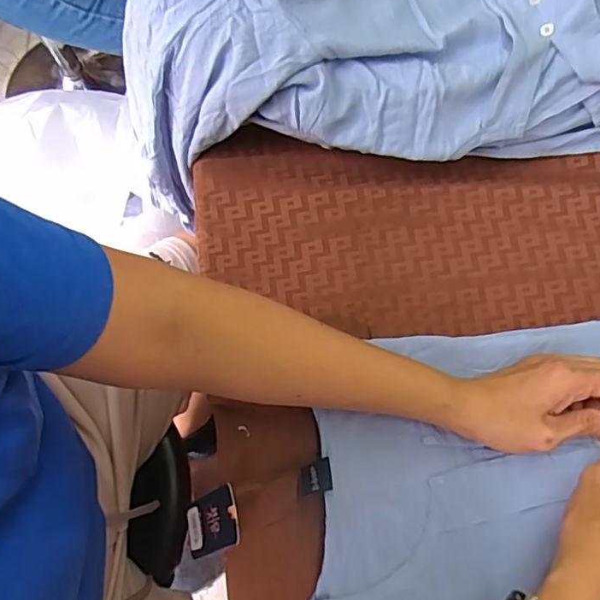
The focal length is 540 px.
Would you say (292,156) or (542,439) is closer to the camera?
(542,439)

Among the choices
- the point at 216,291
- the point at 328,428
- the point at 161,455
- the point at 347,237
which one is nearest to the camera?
the point at 216,291

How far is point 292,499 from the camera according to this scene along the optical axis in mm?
429

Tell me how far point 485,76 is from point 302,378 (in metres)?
0.298

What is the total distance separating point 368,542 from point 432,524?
5.0 centimetres

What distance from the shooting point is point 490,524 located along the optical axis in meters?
0.397

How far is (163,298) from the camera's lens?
0.333m

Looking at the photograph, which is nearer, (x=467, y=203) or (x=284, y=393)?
(x=284, y=393)

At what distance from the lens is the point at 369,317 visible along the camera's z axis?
0.472 meters

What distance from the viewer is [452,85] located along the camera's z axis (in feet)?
1.465

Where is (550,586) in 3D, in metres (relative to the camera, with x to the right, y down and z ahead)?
(0.148, 0.170, 0.319)

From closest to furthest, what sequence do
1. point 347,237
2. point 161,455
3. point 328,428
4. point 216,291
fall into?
point 216,291
point 328,428
point 347,237
point 161,455

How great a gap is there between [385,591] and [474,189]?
0.349m

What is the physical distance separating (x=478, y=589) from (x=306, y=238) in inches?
12.24

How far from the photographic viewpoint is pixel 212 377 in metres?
0.362

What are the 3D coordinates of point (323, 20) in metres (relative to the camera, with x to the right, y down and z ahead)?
(0.020, -0.232, 0.444)

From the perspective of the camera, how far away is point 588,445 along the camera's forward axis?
0.406m

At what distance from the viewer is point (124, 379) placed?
1.133 feet

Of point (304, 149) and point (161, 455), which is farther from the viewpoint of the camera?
point (161, 455)

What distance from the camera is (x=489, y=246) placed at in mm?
491

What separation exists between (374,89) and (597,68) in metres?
0.193

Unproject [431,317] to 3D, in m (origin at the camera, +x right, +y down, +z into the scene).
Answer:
(0.116, 0.015, 0.473)
